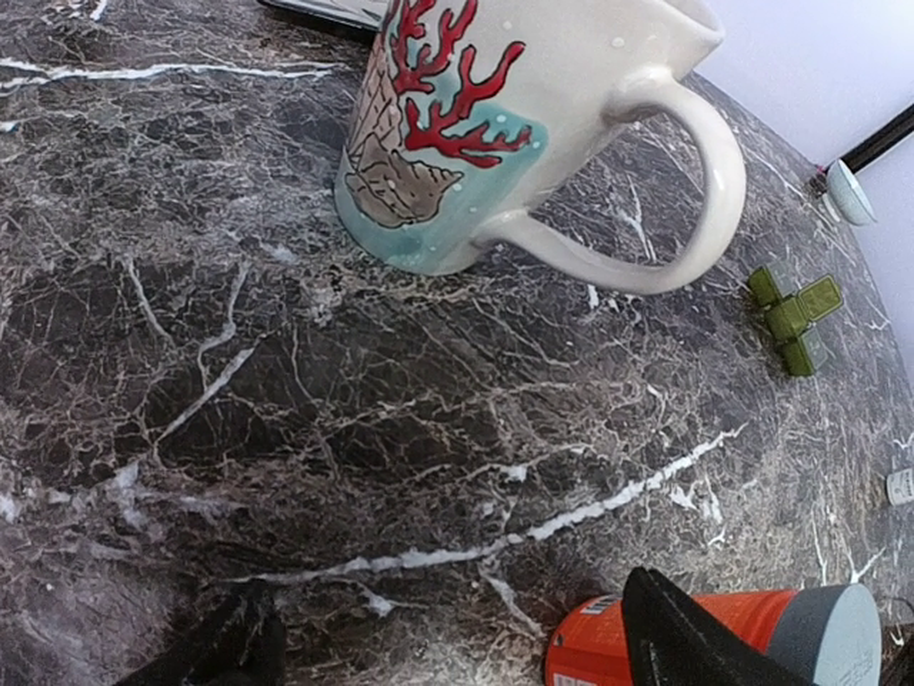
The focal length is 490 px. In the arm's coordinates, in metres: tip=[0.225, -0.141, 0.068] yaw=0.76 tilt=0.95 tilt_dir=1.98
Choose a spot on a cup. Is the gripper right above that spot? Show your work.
Cup: at (490, 100)
Spot straight below the gripper: (374, 590)
Error right in the image ≈ -0.004 m
Error up in the image ≈ 0.112 m
Image right, in the arm's axes = (cos(yaw), sin(yaw)) = (cos(0.76), sin(0.76)) = (0.725, 0.689)
Image up, in the arm's axes = (-sin(yaw), cos(yaw)) = (-0.689, 0.725)
Move = error right * image right + error up * image up = -0.004 * (0.725, 0.689) + 0.112 * (-0.689, 0.725) = (-0.080, 0.078) m
Goal = tip + move = (0.225, -0.141) + (-0.080, 0.078) = (0.145, -0.063) m
Distance to move = sqrt((-0.080)^2 + 0.078^2) = 0.112 m
Lined up (within 0.02 m)? 0.112 >= 0.02, so no
